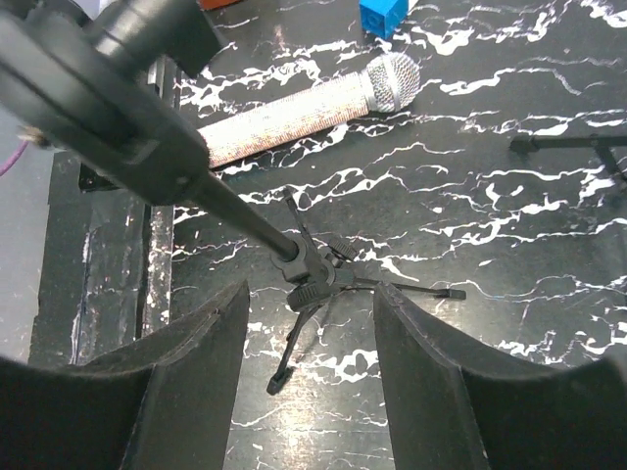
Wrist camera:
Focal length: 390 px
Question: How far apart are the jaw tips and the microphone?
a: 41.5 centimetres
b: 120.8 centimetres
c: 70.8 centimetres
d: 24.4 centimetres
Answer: d

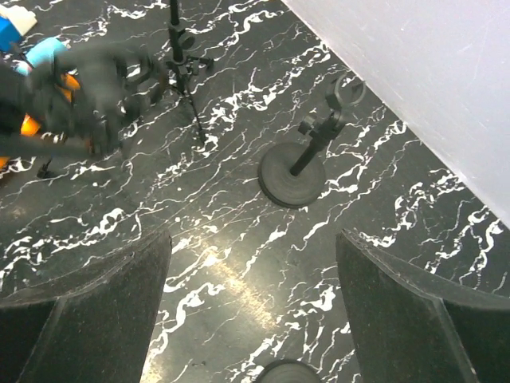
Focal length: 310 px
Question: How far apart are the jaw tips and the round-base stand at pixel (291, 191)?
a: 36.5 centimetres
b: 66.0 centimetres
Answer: a

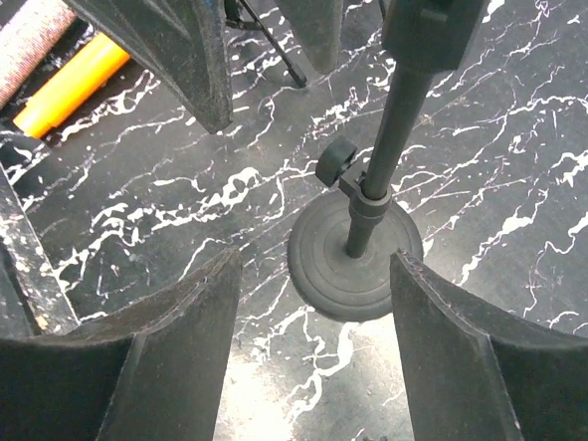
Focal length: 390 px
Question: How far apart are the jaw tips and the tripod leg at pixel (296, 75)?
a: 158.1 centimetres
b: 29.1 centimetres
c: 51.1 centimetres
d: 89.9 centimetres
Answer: b

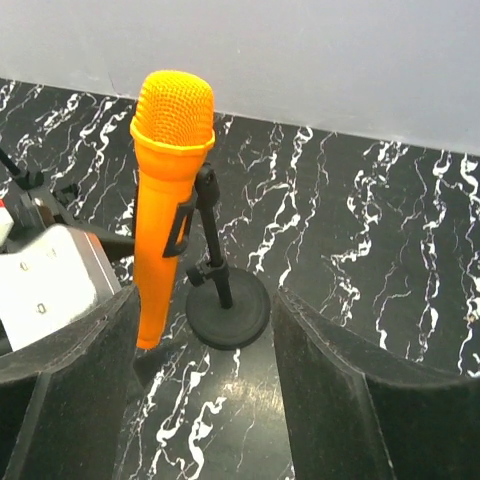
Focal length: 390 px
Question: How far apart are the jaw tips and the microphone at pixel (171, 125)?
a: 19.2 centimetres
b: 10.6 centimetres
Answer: b

